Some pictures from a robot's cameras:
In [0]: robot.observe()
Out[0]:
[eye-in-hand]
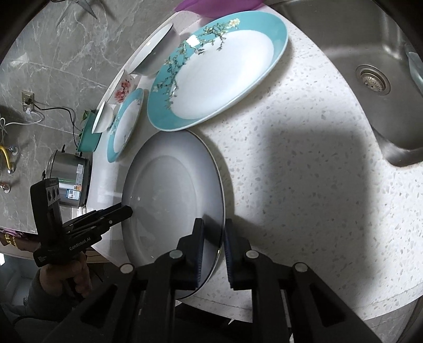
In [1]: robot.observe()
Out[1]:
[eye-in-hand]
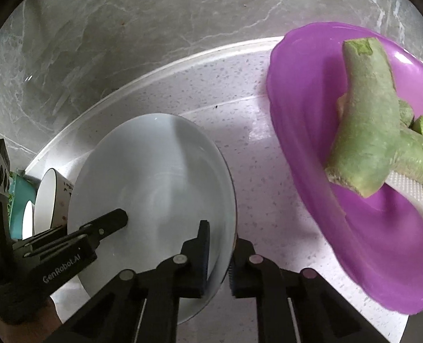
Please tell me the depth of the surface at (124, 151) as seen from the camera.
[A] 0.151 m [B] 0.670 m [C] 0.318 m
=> [A] 0.151 m
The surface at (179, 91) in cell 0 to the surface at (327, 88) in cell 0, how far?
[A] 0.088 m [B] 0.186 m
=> [B] 0.186 m
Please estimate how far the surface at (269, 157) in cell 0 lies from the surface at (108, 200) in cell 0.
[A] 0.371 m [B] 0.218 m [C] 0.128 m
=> [A] 0.371 m
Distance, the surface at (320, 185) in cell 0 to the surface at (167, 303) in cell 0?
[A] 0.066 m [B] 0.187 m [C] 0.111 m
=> [C] 0.111 m
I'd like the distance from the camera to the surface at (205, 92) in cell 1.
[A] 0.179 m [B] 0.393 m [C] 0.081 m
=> [A] 0.179 m
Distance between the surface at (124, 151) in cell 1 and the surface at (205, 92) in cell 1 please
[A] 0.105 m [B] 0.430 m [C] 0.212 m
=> [A] 0.105 m
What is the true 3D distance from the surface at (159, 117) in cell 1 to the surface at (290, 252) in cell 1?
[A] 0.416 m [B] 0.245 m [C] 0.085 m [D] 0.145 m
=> [D] 0.145 m
